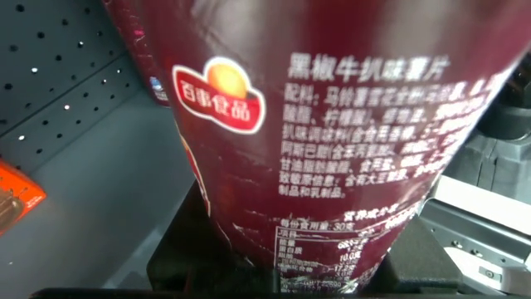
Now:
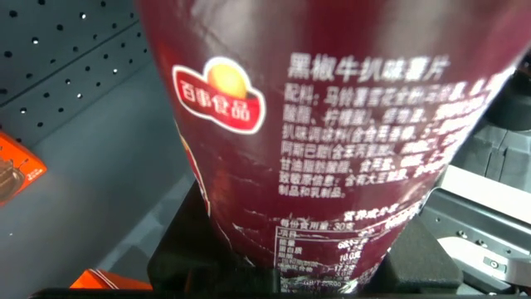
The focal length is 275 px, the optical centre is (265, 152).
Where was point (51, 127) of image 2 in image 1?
[50, 153]
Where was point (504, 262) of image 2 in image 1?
[498, 271]
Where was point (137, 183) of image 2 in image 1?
[135, 206]
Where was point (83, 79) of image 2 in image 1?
[81, 105]
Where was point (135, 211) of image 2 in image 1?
[134, 235]
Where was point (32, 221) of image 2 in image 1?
[32, 248]
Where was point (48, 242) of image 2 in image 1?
[48, 269]
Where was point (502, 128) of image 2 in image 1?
[492, 137]
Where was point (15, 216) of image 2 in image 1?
[14, 244]
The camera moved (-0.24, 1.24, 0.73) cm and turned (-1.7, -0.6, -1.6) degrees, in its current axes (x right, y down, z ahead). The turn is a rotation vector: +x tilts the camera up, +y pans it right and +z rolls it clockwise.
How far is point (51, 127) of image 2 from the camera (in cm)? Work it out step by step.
In image 1: (50, 153)
Lens distortion: small
Corrected for the turn = (50, 153) rotated by (1.7, 0.6, 1.6) degrees = (55, 139)
Disparity in y = 139 - 127 = 12 px
Pixels from centre = 139 - 152 = -13 px
Depth = (focal length * move down - pixels from centre * move ahead) / disparity = (275 * 1.24 - (-13) * 0.73) / 12 = (341 - (-9.49)) / 12 = 350.49 / 12 = 29.2 cm
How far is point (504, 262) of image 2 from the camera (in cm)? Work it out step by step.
In image 1: (498, 271)
Lens distortion: small
Corrected for the turn = (498, 271) rotated by (1.7, 0.6, 1.6) degrees = (497, 269)
Disparity in x = 497 - 504 = -7 px, too small to triangulate
Depth by eye: about 35.3 cm
